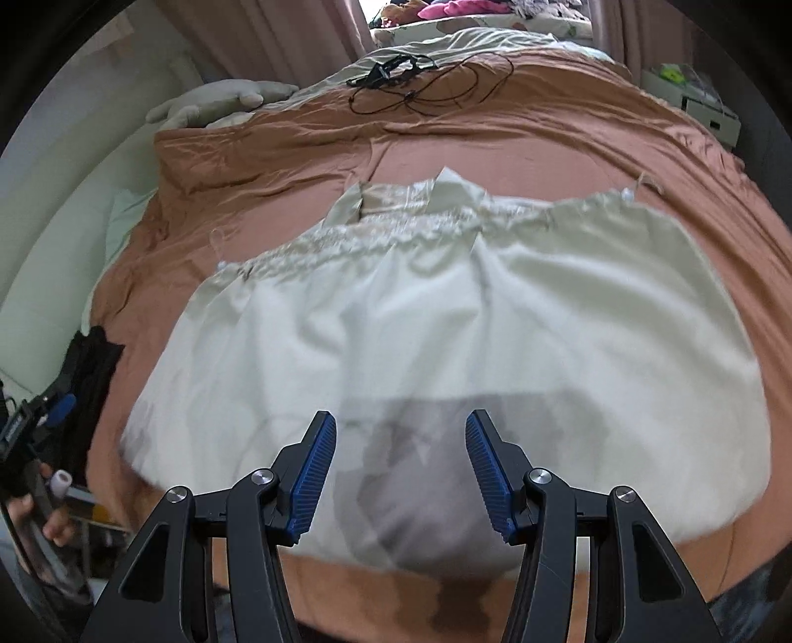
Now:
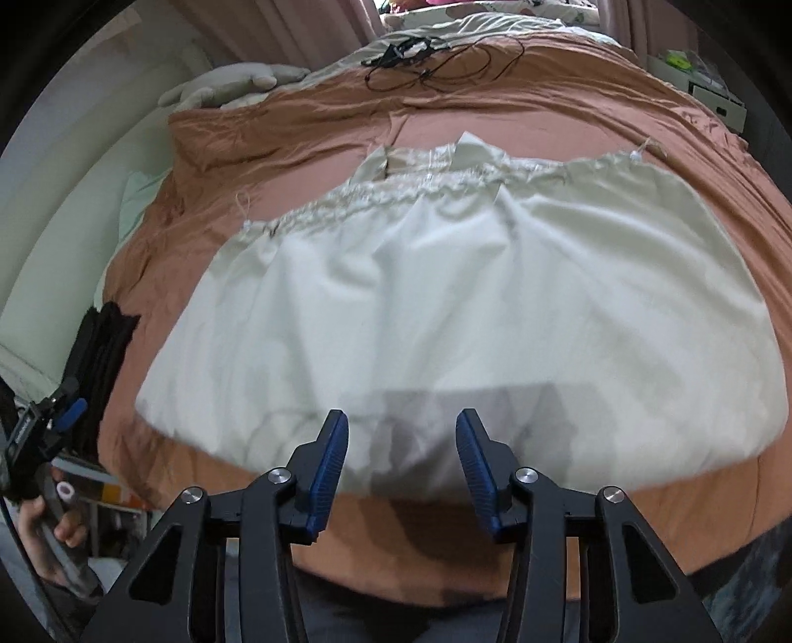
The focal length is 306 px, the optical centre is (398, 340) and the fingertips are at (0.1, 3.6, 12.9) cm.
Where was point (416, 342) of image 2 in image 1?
[379, 421]
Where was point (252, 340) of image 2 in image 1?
[223, 399]
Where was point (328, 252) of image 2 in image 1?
[297, 306]
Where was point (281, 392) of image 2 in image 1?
[251, 460]
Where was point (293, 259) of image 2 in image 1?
[262, 313]
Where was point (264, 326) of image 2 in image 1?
[234, 386]
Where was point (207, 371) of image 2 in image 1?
[184, 424]
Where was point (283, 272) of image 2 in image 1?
[252, 327]
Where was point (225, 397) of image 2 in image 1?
[201, 454]
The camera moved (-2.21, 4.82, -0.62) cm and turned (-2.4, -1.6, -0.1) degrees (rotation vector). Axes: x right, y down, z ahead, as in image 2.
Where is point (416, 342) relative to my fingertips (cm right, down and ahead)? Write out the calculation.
Match in image 1: (379, 421)
Lens distortion: small
With the camera's turn undone = (379, 421) rotated by (2.4, 1.6, 0.1) degrees = (388, 407)
Disparity in y = 407 - 342 = 65 px
Pixels from centre = 407 - 340 = 67 px
Depth = (focal length · move down - pixels from centre · move ahead) / disparity = (306 · 4.82 - 67 · (-0.62)) / 65 = (1474.92 - (-41.54)) / 65 = 1516.46 / 65 = 23.3 cm
Right of the camera = (x - centre x) · depth / focal length = (416 - 398) · 23.3 / 306 = 1.4 cm
Down from the camera = (y - centre y) · depth / focal length = (342 - 340) · 23.3 / 306 = 0.2 cm
From the fingertips = (right, down, depth) - fingertips = (1.4, 0.2, 23.3) - (0.1, 3.6, 12.9) = (1.3, -3.4, 10.4) cm
Between the fingers? no
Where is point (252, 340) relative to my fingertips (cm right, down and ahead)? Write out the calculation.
Match in image 1: (223, 399)
Lens distortion: too large to triangulate
Depth by eye ≈ 28.7 cm
Right of the camera ≈ -14.9 cm
Down from the camera ≈ -0.1 cm
From the fingertips = (right, down, depth) - fingertips = (-14.9, -0.1, 28.7) - (0.1, 3.6, 12.9) = (-15.0, -3.7, 15.8) cm
Between the fingers? no
